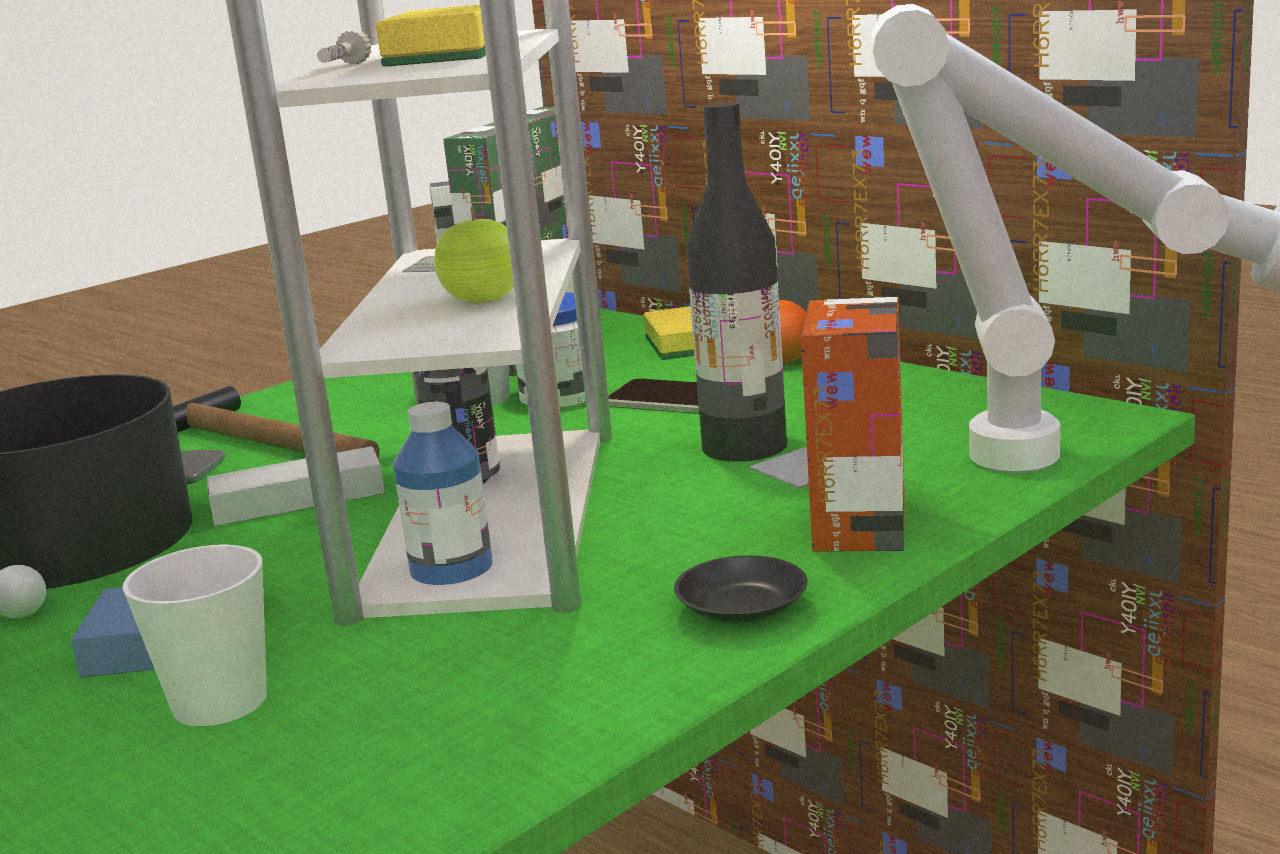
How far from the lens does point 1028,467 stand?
1.191m

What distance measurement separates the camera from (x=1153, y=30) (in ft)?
4.110

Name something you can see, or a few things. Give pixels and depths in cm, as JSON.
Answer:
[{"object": "sponge", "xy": [431, 36], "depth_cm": 102.1}, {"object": "bolt", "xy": [347, 48], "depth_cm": 104.8}]

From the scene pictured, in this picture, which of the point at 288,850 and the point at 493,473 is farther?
the point at 493,473

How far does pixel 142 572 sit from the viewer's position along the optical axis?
93.7 centimetres

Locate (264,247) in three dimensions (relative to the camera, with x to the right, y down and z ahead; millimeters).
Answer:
(-1568, -750, 6148)

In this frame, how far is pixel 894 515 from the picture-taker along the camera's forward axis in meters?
1.069

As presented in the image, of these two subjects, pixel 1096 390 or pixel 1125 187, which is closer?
pixel 1125 187

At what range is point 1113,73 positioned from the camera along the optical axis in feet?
4.232

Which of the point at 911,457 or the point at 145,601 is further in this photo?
the point at 911,457

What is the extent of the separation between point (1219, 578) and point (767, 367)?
484 mm

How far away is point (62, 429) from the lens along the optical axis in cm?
130.4

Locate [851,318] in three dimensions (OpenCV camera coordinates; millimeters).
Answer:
(153, -78, 1063)

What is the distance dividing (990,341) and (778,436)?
0.211m

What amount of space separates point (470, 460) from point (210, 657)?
238 mm

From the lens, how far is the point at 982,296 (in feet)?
3.830

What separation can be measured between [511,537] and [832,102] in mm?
638

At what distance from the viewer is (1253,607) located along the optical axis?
2.469 metres
